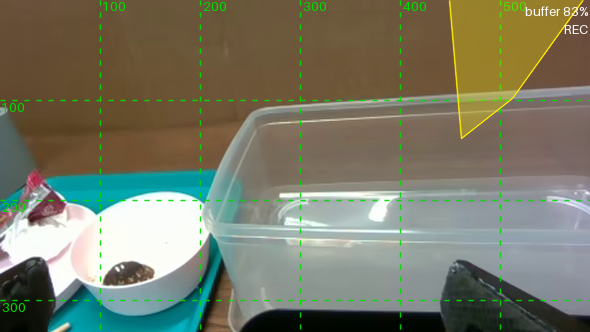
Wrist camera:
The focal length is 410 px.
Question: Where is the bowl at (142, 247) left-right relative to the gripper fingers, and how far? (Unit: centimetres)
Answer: 9.6 cm left

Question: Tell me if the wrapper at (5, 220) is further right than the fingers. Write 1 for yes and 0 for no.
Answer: 0

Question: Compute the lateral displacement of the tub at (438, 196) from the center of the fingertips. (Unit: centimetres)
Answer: 18.6 cm right

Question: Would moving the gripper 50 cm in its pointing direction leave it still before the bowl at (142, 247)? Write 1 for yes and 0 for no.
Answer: 0

